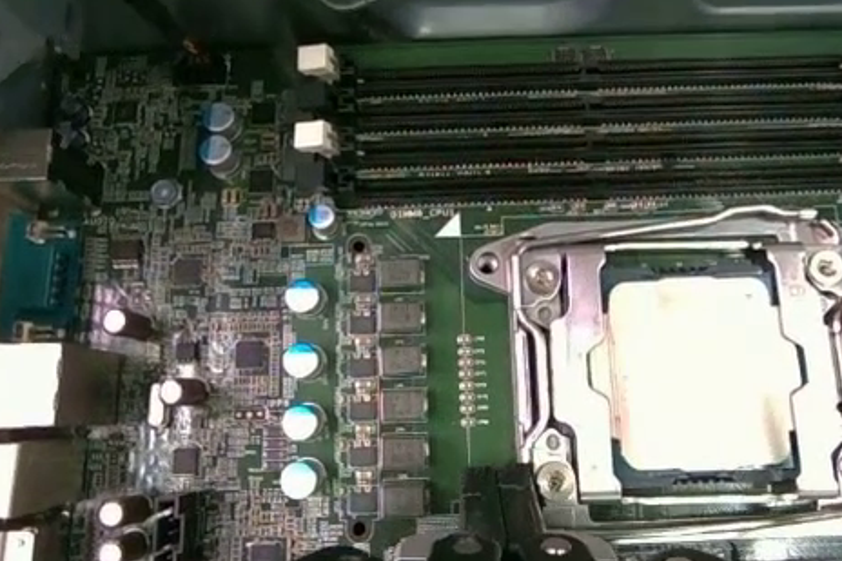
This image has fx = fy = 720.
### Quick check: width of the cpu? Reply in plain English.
Width-wise, the cpu comes in at 4.4 cm.

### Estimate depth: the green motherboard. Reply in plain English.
Relative to the camera, the green motherboard sits at a depth of 17.4 cm.

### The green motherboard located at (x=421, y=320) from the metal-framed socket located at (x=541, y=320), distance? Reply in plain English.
The vector from the green motherboard to the metal-framed socket has a length of 2.9 cm.

